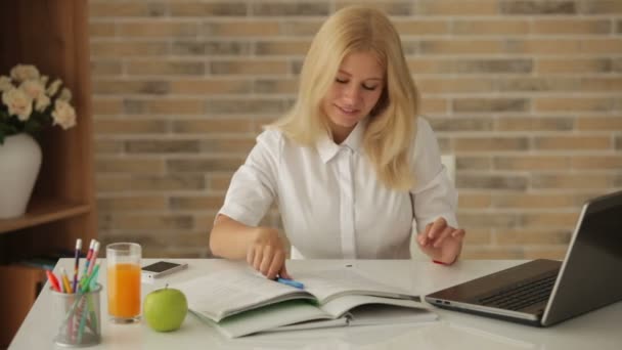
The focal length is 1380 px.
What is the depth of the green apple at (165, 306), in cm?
249.2
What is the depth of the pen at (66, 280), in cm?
244.1
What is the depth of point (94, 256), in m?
2.51
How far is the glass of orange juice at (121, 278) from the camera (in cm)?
255.7
